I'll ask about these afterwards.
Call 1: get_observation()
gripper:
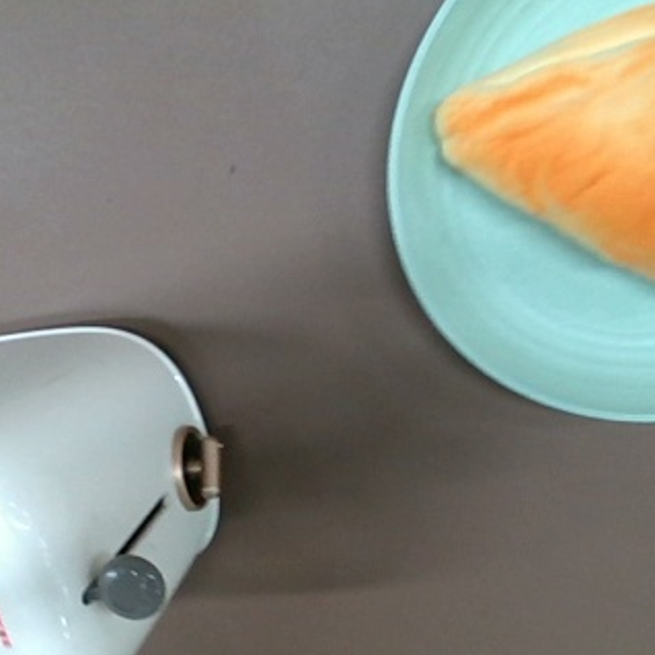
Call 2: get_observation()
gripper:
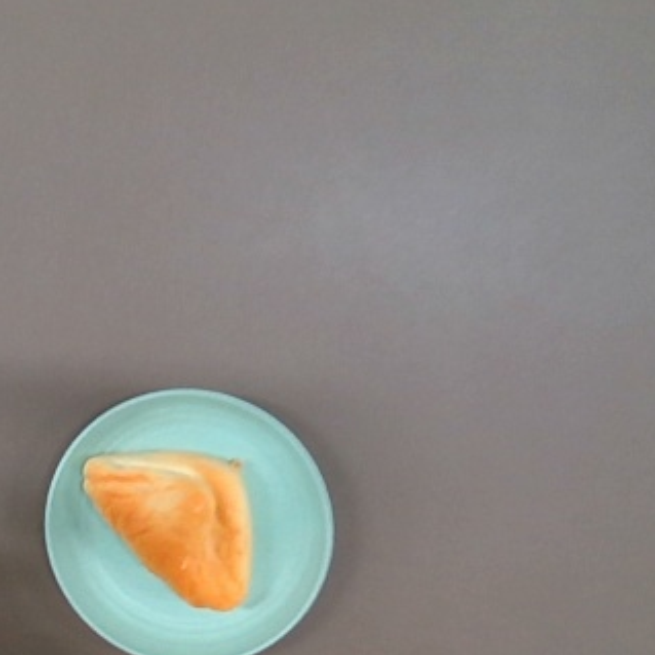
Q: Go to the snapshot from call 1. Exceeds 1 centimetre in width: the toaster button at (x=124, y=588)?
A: Yes.
